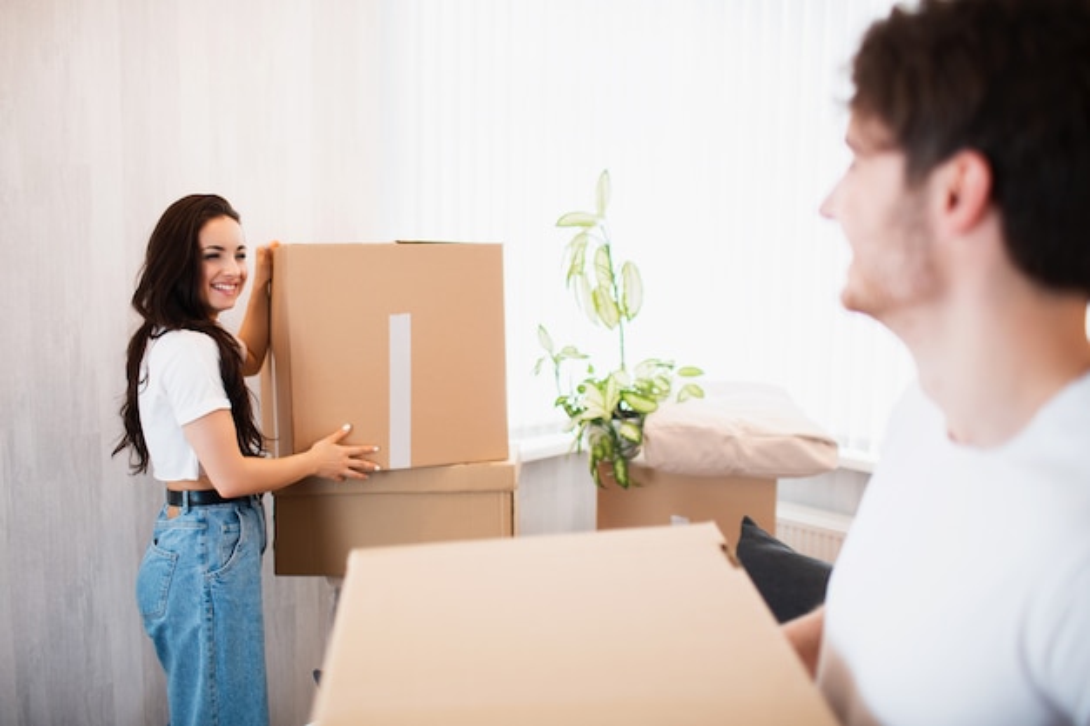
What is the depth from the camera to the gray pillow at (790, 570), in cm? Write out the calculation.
Opposite edges: (736, 549), (824, 601)
Actual span parallel to the image plane ~ 17.3 cm
Apparent span = sqrt((824 - 736)**2 + (601 - 549)**2) = 102 px
Focal length ~ 810 px
Distance = focal length * actual span / apparent span = 810 * 17.3 / 102 = 137.4 cm
